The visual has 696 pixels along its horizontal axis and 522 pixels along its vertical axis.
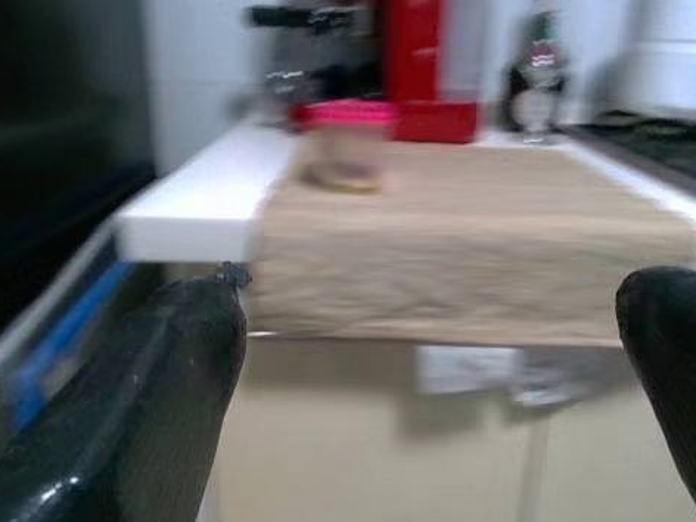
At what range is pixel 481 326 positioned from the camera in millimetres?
435

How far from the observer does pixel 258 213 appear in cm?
41.9

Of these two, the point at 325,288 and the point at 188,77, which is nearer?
the point at 325,288

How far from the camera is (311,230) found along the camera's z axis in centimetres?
41.2

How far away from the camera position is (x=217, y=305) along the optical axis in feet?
0.290

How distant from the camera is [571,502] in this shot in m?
0.542

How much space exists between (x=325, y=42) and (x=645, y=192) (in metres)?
0.501

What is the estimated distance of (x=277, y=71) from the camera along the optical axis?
2.472 ft

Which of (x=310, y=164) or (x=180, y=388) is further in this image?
(x=310, y=164)

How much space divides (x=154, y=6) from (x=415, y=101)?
1.356 ft

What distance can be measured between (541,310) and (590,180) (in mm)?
194

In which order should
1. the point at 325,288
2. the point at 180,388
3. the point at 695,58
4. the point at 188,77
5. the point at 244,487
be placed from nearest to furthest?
1. the point at 180,388
2. the point at 325,288
3. the point at 244,487
4. the point at 695,58
5. the point at 188,77

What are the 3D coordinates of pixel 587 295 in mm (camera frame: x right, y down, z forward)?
(175, 25, 431)

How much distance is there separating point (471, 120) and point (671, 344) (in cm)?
69.5

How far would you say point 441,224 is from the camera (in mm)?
418

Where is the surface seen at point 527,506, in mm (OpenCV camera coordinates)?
(162, 222, 543)

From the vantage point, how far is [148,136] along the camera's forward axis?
33.77 inches

